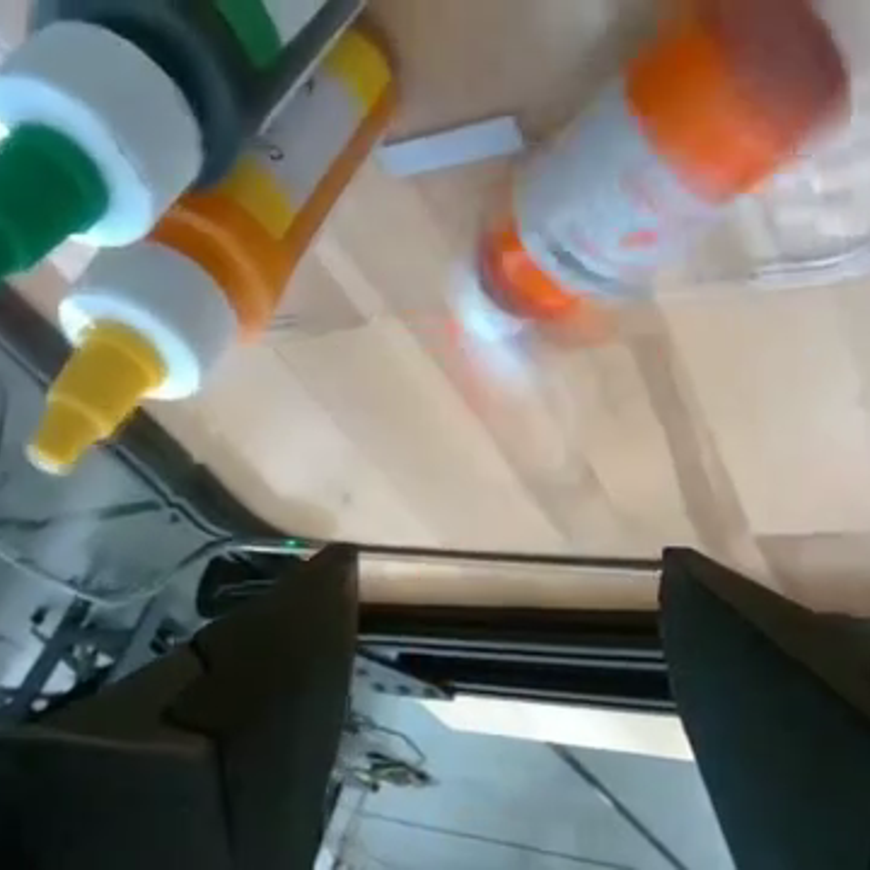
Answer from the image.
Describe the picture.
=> A gripper's dark jaws are at the edge of a wooden tabletop with several colourful bottles on it, and cables and equipment are visible beyond the edge.
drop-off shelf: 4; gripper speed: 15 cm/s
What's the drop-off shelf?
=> Shelf 4
Across and up/down, how far is the spot at (668, 146) from where the TCP is pointing? Use a full sentence.
=> The alignment correction needed for the spot at (668, 146) in the gripper's own frame is 33 millimetres right and 58 millimetres up.
Report the horizontal and vertical correction that brings the gripper in line with the green-capped bottle at (49, 146). Use a full sentence.
=> Centering the claw on the green-capped bottle at (49, 146) means moving it 60 millimetres left and 57 millimetres up.
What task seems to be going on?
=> A gripper seems to be handling or sorting bottles on a wooden table.
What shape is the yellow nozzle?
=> Tapered, like a stepped cone
Determine the axial distance between the fingertips and the spot at (668, 146). Use a full sentence.
=> The spot at (668, 146) lies ahead of the gripper tips, along the gripper axis, by 57 millimetres.
